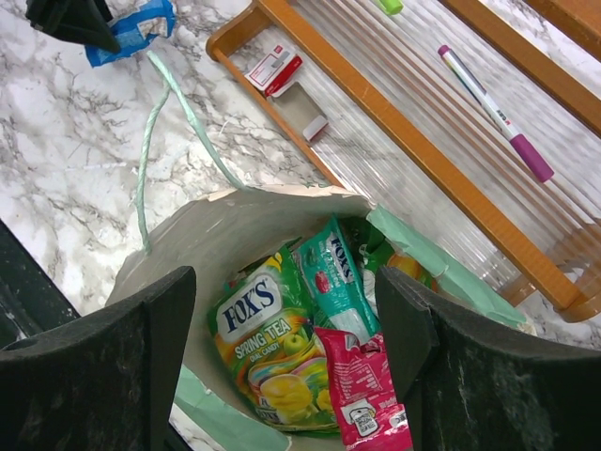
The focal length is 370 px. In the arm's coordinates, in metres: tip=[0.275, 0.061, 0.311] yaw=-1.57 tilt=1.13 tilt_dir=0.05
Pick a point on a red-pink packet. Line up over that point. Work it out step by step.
Red-pink packet: at (372, 420)
Spot straight below the gripper: (308, 293)
Error right in the picture ~ 0.042 m
Error up in the picture ~ -0.085 m
Picture right, in the arm's axes = (cos(yaw), sin(yaw)) = (cos(-1.57), sin(-1.57)) = (0.001, -1.000)
Picture up, in the arm's axes = (-sin(yaw), cos(yaw)) = (1.000, 0.001)
Move = error right * picture right + error up * picture up = 0.042 * (0.001, -1.000) + (-0.085) * (1.000, 0.001) = (-0.085, -0.042) m
New position = tip + move = (0.275, 0.061) + (-0.085, -0.042) = (0.190, 0.019) m
Length of the move = sqrt((-0.085)**2 + (-0.042)**2) = 0.095 m
Lined up already (within 0.02 m)? 0.095 >= 0.02, so no
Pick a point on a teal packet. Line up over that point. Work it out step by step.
Teal packet: at (324, 260)
Spot straight below the gripper: (308, 293)
Error right in the picture ~ 0.011 m
Error up in the picture ~ 0.028 m
Picture right, in the arm's axes = (cos(yaw), sin(yaw)) = (cos(-1.57), sin(-1.57)) = (0.001, -1.000)
Picture up, in the arm's axes = (-sin(yaw), cos(yaw)) = (1.000, 0.001)
Move = error right * picture right + error up * picture up = 0.011 * (0.001, -1.000) + 0.028 * (1.000, 0.001) = (0.028, -0.011) m
New position = tip + move = (0.275, 0.061) + (0.028, -0.011) = (0.303, 0.050) m
Length of the move = sqrt(0.028**2 + (-0.011)**2) = 0.030 m
Lined up already (within 0.02 m)? 0.030 >= 0.02, so no
